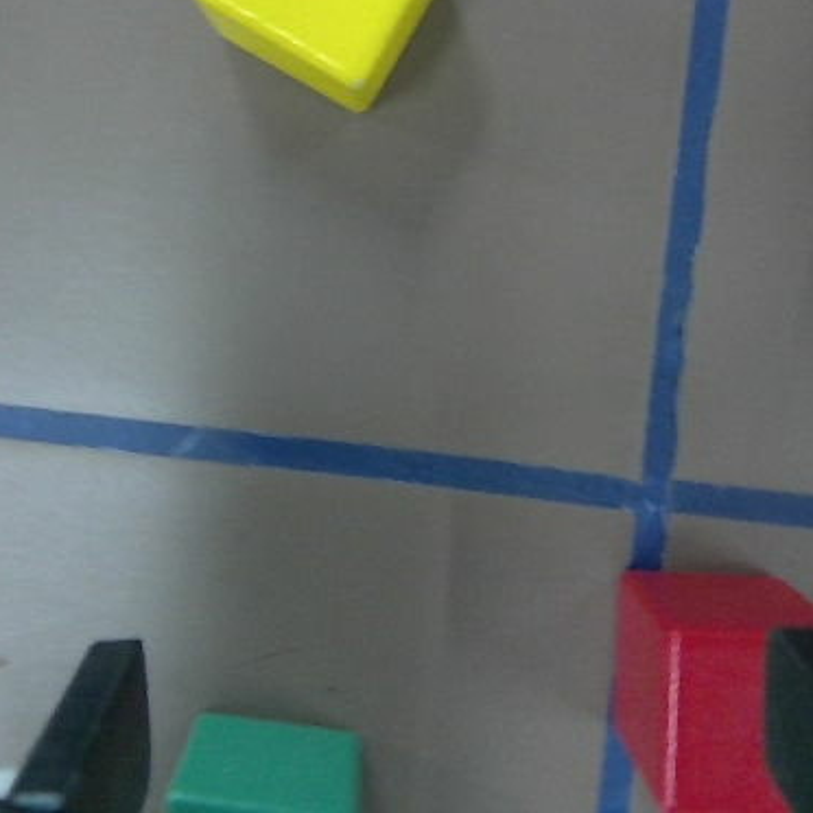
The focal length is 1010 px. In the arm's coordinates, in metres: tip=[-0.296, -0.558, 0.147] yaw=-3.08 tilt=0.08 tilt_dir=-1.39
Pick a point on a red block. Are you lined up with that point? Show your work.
Red block: at (696, 628)
Spot straight below the gripper: (414, 466)
Error right in the image ≈ 0.073 m
Error up in the image ≈ -0.035 m
Image right, in the arm's axes = (cos(yaw), sin(yaw)) = (cos(-3.08), sin(-3.08)) = (-0.998, -0.062)
Image up, in the arm's axes = (-sin(yaw), cos(yaw)) = (0.062, -0.998)
Move = error right × image right + error up × image up = 0.073 × (-0.998, -0.062) + (-0.035) × (0.062, -0.998) = (-0.075, 0.030) m
Target = tip + move = (-0.296, -0.558) + (-0.075, 0.030) = (-0.371, -0.528) m
Distance to move = √((-0.075)² + 0.030²) = 0.081 m
Lined up (within 0.02 m)? 0.081 ≥ 0.02, so no
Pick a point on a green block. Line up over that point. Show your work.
Green block: at (243, 763)
Spot straight below the gripper: (414, 466)
Error right in the image ≈ -0.050 m
Error up in the image ≈ -0.079 m
Image right, in the arm's axes = (cos(yaw), sin(yaw)) = (cos(-3.08), sin(-3.08)) = (-0.998, -0.062)
Image up, in the arm's axes = (-sin(yaw), cos(yaw)) = (0.062, -0.998)
Move = error right × image right + error up × image up = -0.050 × (-0.998, -0.062) + (-0.079) × (0.062, -0.998) = (0.045, 0.082) m
Target = tip + move = (-0.296, -0.558) + (0.045, 0.082) = (-0.251, -0.476) m
Distance to move = √(0.045² + 0.082²) = 0.094 m
Lined up already (within 0.02 m)? 0.094 ≥ 0.02, so no
